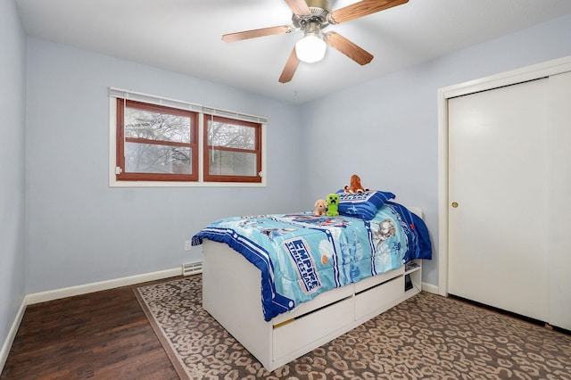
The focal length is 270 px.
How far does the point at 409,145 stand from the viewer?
3.03 meters

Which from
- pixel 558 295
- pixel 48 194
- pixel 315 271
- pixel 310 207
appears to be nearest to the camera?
pixel 315 271

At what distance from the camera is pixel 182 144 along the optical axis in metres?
3.33

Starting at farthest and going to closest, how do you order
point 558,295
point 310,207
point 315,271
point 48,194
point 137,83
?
point 310,207
point 137,83
point 48,194
point 558,295
point 315,271

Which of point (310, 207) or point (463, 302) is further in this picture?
point (310, 207)

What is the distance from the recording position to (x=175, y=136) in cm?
329

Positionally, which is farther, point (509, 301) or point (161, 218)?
point (161, 218)

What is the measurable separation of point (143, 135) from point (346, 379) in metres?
3.06

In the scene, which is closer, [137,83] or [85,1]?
[85,1]

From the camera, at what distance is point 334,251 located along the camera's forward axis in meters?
1.89

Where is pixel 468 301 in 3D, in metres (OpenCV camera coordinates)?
(1.81, 1.10, 2.62)

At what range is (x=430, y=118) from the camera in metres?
2.86

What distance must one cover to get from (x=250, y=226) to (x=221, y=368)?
922mm

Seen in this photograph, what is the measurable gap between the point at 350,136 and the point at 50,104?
3.35 metres

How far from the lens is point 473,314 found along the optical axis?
234cm

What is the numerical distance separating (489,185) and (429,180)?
0.52 metres

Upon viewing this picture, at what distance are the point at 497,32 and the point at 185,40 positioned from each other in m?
2.80

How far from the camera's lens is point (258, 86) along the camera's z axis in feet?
12.1

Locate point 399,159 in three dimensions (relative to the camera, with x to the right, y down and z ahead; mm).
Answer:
(1342, -363, 3129)

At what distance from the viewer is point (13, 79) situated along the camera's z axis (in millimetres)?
1917

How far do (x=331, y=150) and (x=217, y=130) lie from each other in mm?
1661

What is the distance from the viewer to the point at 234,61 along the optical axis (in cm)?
290

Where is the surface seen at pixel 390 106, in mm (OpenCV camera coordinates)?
(1268, -1009, 3209)
